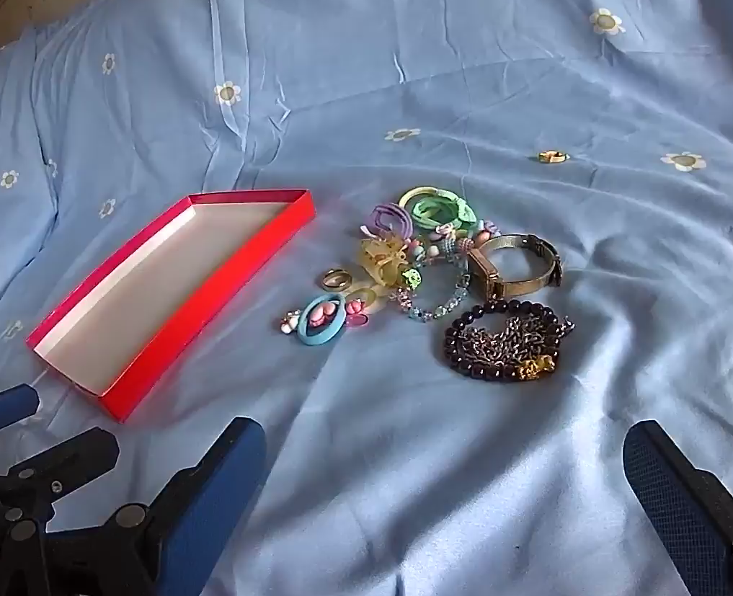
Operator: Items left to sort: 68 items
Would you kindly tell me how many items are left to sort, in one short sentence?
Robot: There are 68 items left to sort.
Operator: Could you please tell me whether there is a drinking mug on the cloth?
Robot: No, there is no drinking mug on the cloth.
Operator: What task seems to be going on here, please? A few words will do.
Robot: Sorting or tidying small accessories
Operator: Range to the blue oval hair clip at <321, 322> in centimeters?
Robot: 28.6cm
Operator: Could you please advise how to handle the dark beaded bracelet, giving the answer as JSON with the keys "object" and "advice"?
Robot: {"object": "dark beaded bracelet", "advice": "Grip it gently and lift slowly, as a chain lies inside its loop and may snag."}
Operator: Quick one: the shallow red box at <231, 277> or the watch at <516, 267>, which is farther out from the camera?
Robot: The shallow red box
